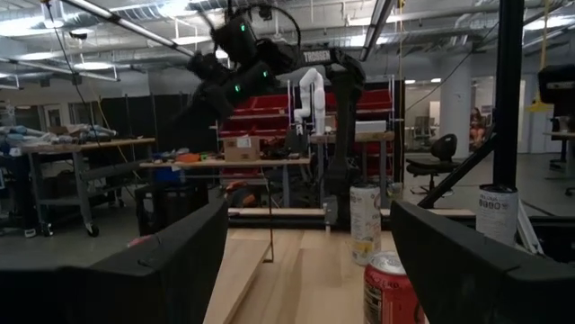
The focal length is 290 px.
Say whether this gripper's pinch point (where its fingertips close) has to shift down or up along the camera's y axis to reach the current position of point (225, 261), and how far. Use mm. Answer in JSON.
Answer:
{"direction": "down", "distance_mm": 150}

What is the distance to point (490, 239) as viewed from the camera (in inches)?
2.94

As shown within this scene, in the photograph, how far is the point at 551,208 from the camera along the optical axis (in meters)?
3.052

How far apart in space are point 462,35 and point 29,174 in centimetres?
628.6

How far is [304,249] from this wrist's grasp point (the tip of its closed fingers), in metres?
0.561

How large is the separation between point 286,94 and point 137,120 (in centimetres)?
216.6

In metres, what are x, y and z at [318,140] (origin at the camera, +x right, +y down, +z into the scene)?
(0.262, -0.215, 2.622)

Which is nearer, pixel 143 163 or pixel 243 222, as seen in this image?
pixel 243 222

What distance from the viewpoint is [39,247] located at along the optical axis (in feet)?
9.543

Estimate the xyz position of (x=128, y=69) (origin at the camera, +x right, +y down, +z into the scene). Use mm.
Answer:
(-2742, -1621, 4932)

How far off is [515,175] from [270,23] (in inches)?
167.96

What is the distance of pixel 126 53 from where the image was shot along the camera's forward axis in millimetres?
4891

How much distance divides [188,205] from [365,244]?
270.1 cm

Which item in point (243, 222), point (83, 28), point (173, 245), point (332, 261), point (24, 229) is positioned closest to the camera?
point (173, 245)

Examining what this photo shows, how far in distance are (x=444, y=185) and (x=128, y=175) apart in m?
3.844

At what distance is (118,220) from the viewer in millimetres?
3681

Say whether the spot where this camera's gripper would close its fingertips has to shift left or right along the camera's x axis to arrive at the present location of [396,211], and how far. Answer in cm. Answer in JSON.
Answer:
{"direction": "right", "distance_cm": 2.9}

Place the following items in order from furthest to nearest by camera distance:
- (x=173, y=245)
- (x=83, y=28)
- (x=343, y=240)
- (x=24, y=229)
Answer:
(x=83, y=28) → (x=24, y=229) → (x=343, y=240) → (x=173, y=245)

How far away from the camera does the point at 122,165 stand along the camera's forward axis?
137.77 inches

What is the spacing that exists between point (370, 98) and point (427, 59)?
2.019 m

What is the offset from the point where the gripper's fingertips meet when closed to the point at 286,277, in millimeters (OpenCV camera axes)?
(-16, 187, 420)

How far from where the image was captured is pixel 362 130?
2.756m

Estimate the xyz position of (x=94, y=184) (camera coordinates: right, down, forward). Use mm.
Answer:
(-2394, 248, 3548)

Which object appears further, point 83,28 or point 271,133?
point 83,28

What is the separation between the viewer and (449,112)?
471.2 centimetres

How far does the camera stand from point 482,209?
491 mm
